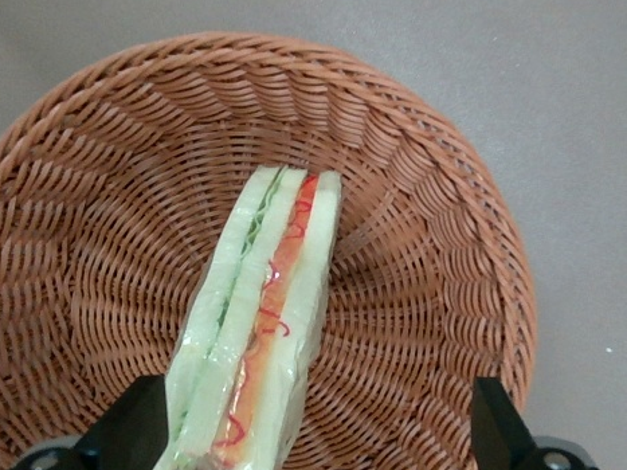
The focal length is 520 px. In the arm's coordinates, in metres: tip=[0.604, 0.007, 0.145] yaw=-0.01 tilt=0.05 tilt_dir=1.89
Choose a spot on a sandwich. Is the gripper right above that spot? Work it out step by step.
Sandwich: pixel (266, 318)
Where the gripper would land: (342, 287)
Offset right in the picture ≈ -0.028 m
Offset up in the picture ≈ 0.006 m, ignoring height (the point only appears below the landing spot because of the viewpoint)
Picture right, in the arm's axes = (cos(yaw), sin(yaw)) = (cos(-0.01), sin(-0.01)) = (1.000, -0.010)
Picture up, in the arm's axes = (-sin(yaw), cos(yaw)) = (0.010, 1.000)
Move = offset right × picture right + offset up × picture up = -0.028 × (1.000, -0.010) + 0.006 × (0.010, 1.000) = (-0.028, 0.006) m
New position = tip + move = (0.604, 0.007) + (-0.028, 0.006) = (0.576, 0.013) m
Length of the move = √((-0.028)² + 0.006²) = 0.029 m
Lined up (within 0.02 m)? 0.029 ≥ 0.02, so no
